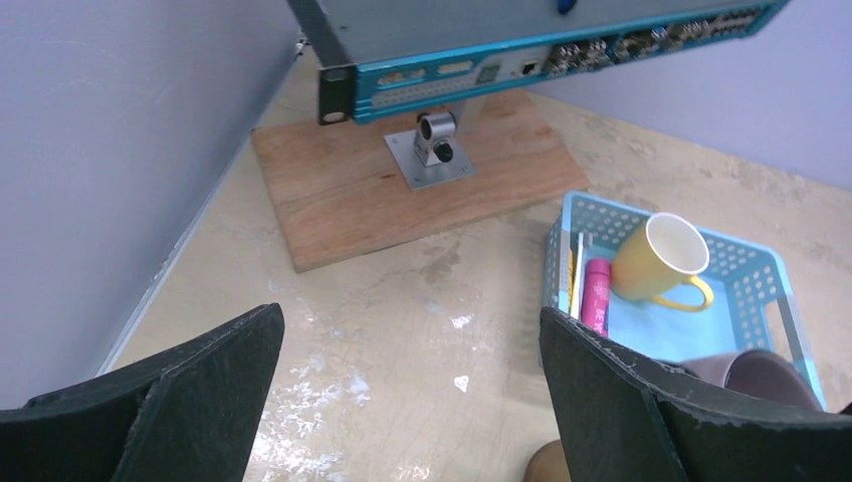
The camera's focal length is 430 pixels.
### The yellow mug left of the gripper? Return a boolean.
False

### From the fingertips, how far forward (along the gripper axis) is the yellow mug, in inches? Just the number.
8.8

